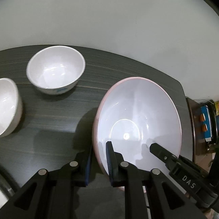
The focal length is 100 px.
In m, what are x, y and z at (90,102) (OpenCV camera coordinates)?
(-0.040, -0.014, 0.215)

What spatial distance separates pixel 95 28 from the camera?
0.696 ft

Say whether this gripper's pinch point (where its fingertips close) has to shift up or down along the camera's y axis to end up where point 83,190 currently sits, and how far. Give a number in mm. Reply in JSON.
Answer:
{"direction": "down", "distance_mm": 113}

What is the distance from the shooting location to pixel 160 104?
6.47 inches

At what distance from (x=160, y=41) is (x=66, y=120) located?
347 millimetres

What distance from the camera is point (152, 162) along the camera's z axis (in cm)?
16.2

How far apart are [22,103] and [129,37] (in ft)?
1.048

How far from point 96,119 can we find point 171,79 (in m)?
0.452

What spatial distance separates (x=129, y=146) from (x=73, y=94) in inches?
5.92

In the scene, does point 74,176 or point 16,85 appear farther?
point 16,85

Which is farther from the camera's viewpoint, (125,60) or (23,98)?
(125,60)

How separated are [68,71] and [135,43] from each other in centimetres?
22.0

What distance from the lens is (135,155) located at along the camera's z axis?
0.572ft

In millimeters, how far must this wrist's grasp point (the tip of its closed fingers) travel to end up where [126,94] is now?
83

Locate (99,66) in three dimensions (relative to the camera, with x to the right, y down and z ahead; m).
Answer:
(-0.024, -0.113, 0.257)

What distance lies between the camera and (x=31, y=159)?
13.3 centimetres

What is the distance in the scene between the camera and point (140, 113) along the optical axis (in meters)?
0.184

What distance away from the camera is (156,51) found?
0.939 ft

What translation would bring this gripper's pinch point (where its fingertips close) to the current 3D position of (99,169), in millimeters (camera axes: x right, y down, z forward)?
(-6, 73, 50)

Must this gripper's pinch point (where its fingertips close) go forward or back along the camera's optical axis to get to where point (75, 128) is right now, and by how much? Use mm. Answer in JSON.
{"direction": "forward", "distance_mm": 60}

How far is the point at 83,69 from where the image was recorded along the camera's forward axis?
0.527ft

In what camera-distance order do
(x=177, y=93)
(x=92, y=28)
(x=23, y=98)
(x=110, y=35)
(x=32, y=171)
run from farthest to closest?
(x=177, y=93) > (x=110, y=35) > (x=92, y=28) > (x=23, y=98) > (x=32, y=171)

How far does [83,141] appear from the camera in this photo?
0.185 m

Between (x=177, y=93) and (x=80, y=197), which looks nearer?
(x=80, y=197)

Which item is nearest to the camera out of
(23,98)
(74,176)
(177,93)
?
(74,176)

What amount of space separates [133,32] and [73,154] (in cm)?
33.3

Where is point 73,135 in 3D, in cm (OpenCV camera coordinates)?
(-6.6, 4.9, 18.1)
